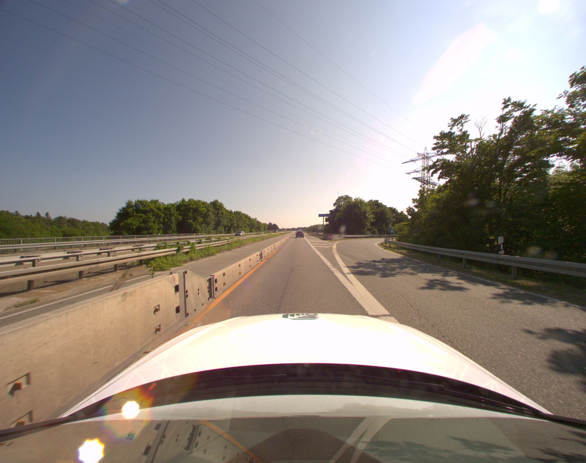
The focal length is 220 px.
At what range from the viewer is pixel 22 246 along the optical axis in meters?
16.8

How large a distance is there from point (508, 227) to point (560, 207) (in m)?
4.24

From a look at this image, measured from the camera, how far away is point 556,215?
31.1 feet

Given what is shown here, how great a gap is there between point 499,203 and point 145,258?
19.8m

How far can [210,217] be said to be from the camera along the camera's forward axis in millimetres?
57280

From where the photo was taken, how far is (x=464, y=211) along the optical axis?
1380 centimetres

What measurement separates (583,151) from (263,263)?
12636 mm

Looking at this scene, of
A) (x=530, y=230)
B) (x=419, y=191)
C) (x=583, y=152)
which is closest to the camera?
(x=583, y=152)

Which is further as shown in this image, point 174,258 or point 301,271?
point 174,258

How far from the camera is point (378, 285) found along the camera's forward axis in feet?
20.0

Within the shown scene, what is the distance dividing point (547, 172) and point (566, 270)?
11412 mm

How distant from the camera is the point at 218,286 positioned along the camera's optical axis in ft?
18.1

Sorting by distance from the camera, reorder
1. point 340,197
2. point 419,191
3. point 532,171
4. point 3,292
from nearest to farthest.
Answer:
point 3,292, point 532,171, point 419,191, point 340,197

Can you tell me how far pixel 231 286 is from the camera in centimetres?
623

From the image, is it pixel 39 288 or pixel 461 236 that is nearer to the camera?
pixel 39 288

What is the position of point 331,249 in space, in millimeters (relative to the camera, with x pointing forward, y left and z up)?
(17997, -2791, -1545)

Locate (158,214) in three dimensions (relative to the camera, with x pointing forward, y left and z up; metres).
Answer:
(38.16, 24.19, 2.67)

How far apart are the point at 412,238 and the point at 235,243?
59.6 ft

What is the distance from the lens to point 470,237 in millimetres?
12360

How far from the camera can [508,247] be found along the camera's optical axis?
41.0ft

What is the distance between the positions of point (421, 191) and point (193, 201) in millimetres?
48541

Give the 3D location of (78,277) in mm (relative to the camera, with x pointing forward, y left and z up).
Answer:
(7358, 7327, -1570)

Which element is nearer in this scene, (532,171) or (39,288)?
(39,288)
